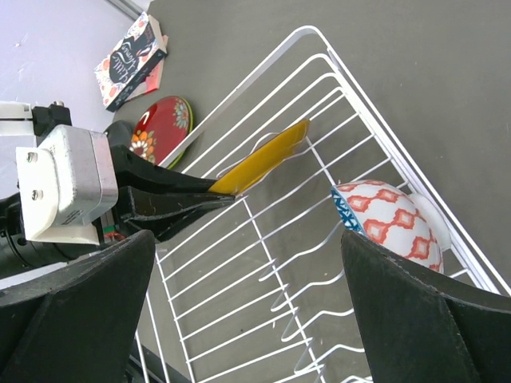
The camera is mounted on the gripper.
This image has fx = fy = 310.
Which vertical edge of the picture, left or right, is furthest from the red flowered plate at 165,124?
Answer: Right
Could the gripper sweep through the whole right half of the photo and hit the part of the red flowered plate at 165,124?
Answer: No
